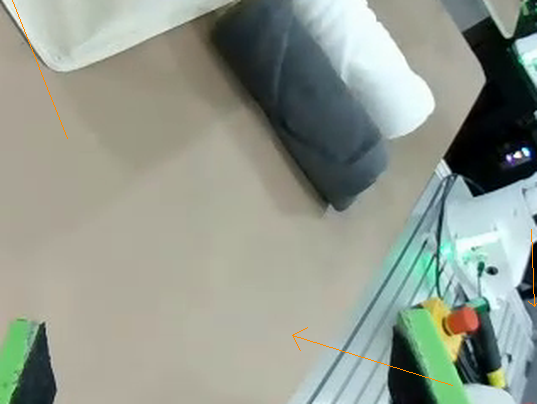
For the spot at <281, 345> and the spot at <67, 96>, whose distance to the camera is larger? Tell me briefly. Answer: The spot at <281, 345> is further away.
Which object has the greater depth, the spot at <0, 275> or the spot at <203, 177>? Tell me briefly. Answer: It would be the spot at <203, 177>.
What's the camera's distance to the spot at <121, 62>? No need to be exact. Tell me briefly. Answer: It's about 19 inches away.
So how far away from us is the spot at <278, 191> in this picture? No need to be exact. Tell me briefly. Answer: About 22 inches.
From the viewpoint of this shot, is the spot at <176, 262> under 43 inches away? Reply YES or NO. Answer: YES
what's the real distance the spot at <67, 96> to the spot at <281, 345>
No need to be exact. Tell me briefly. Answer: About 10 inches.
